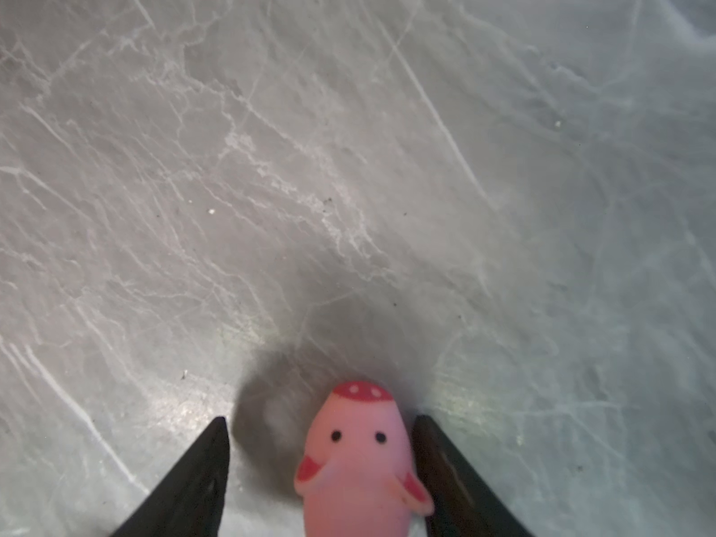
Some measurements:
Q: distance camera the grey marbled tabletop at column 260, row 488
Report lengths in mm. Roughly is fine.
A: It's roughly 100 mm from the lens.
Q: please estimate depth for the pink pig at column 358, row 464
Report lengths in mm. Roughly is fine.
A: Estimated at 80 mm.
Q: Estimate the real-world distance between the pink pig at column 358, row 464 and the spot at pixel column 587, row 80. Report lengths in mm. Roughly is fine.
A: Roughly 128 mm.
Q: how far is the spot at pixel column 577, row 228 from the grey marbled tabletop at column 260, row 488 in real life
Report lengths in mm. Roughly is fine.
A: Roughly 130 mm in a straight line.
